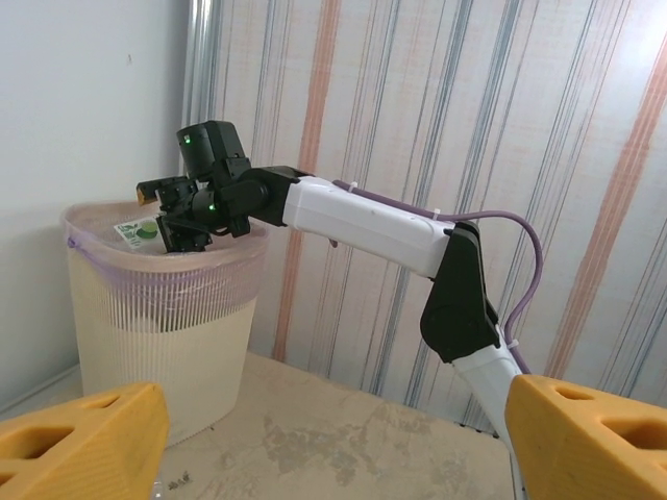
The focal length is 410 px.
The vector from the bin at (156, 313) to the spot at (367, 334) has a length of 452mm.
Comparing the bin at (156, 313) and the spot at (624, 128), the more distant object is the spot at (624, 128).
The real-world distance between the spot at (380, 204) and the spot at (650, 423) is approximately 362mm.
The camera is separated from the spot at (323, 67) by 737mm.
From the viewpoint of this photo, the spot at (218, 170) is 481mm away.
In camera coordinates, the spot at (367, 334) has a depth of 821mm.
